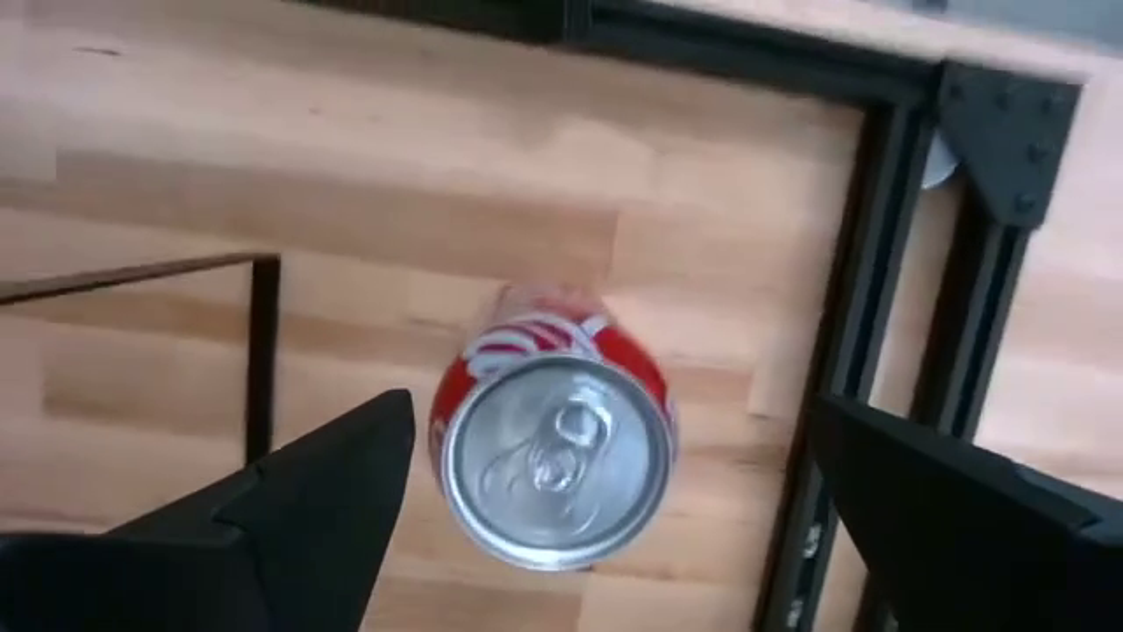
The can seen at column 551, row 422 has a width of 66 millimeters.
